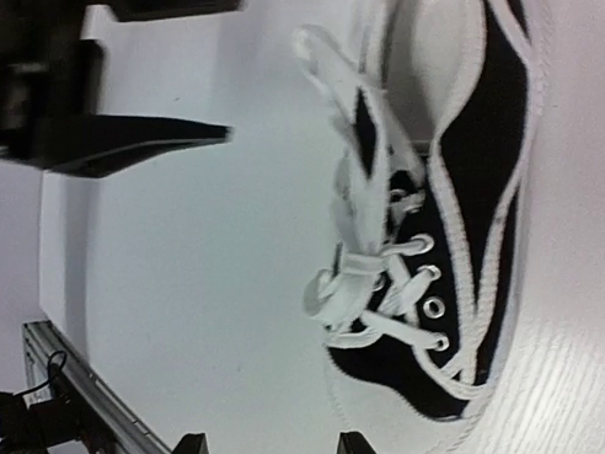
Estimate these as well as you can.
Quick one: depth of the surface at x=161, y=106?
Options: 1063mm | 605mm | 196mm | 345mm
345mm
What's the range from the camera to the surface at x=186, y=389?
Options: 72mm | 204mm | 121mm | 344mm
344mm
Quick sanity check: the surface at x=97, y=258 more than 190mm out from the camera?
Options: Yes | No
Yes
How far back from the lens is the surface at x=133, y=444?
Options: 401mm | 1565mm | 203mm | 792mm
401mm
